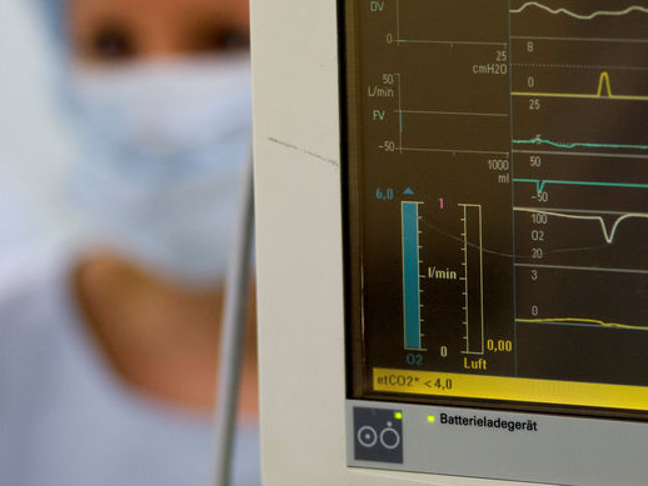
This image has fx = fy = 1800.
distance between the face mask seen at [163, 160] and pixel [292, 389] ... 53 centimeters
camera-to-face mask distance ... 104 centimeters
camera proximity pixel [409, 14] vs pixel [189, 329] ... pixel [409, 14]
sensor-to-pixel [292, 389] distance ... 53 centimeters
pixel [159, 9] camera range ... 103 centimeters
